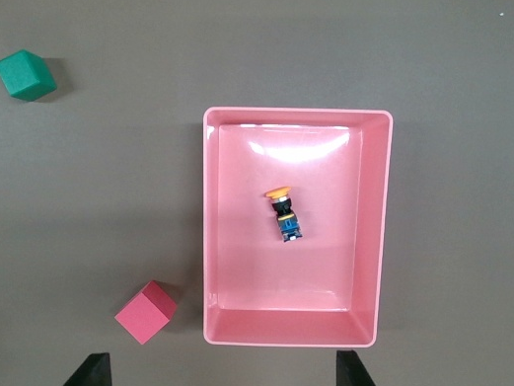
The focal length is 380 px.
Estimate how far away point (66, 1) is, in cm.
55.4
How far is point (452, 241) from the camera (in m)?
0.603
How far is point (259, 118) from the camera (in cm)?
54.1
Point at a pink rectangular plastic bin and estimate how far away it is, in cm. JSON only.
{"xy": [304, 291], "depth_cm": 62.0}
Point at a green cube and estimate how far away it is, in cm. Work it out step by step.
Position in the image: (24, 72)
Endpoints: (5, 86), (46, 65)
Span in the image = sqrt((46 - 5)**2 + (86 - 65)**2) = 46 px
True span ~ 6.5 cm
Depth = focal length * true span / span in the image = 380 * 6.5 / 46 = 53.7 cm
